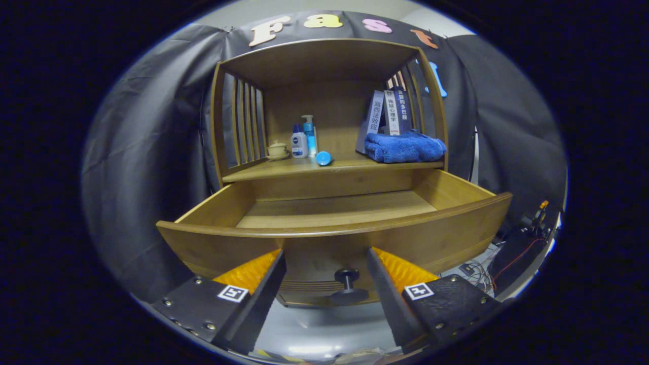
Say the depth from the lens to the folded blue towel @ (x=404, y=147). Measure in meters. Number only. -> 0.297
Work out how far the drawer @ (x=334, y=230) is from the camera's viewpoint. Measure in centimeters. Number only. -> 13.2
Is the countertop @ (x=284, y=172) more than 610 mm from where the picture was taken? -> No.
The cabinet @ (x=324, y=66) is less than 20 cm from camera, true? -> No.
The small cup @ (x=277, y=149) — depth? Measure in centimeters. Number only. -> 56.1
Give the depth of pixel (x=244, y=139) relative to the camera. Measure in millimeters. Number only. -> 445
